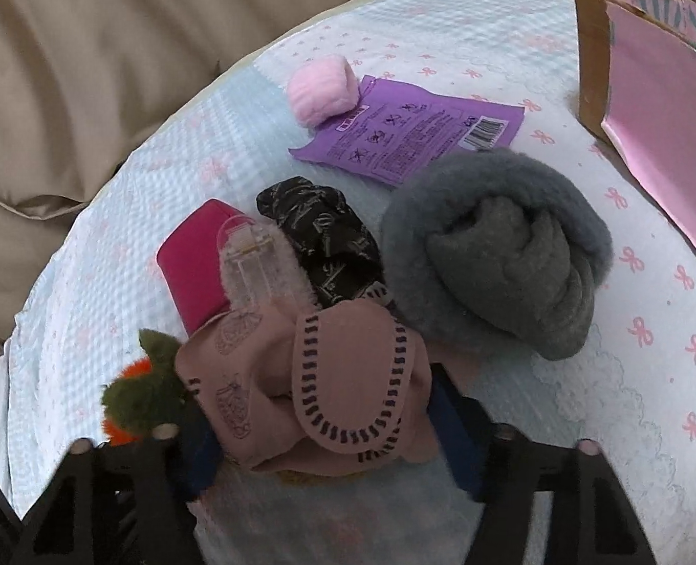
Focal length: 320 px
- How far does pixel (207, 93) lie from the point of view of this shot? In inches, please.
- 17.2 in
- distance from camera to pixel (149, 173)? In inches, please.
- 14.5 in
- Find the real distance, not the image one, between pixel (412, 245) and pixel (139, 244). In inches, please.
- 12.4 in
- What's the straight distance from pixel (266, 25) over to pixel (149, 173)? In inches, please.
- 16.4 in
- Work out whether pixel (266, 25) or pixel (347, 63) is the more distant one.
- pixel (266, 25)
- Let me know whether pixel (412, 245) is farther from the camera than 7 in.
- no
